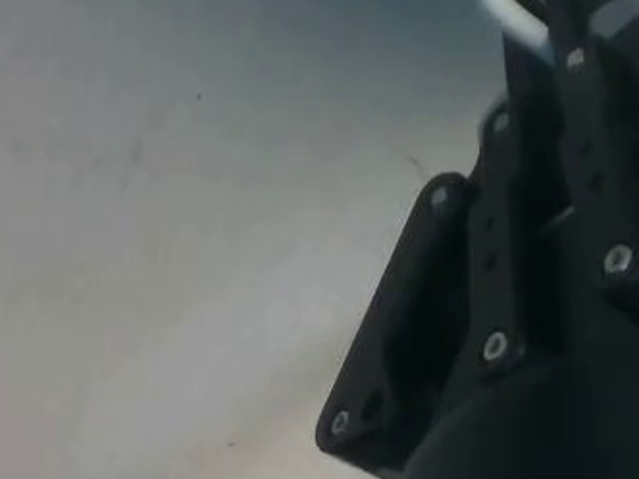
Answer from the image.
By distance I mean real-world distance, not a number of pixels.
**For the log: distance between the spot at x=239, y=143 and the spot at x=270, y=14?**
6.0 cm

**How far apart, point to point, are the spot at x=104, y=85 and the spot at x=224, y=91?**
5.1 cm

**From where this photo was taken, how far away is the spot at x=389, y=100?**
54.2 cm

